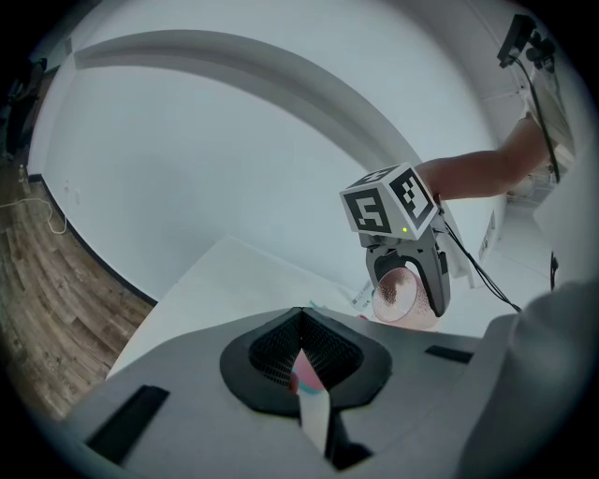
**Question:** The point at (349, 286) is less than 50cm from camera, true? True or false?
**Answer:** False

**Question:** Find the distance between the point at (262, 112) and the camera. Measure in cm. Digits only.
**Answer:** 45.8

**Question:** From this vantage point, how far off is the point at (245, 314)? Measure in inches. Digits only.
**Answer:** 9.9

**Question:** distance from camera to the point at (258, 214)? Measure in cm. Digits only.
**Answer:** 57.4

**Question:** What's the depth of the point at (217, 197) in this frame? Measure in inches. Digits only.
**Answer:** 20.6

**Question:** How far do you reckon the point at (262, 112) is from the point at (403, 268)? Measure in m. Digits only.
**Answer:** 0.705

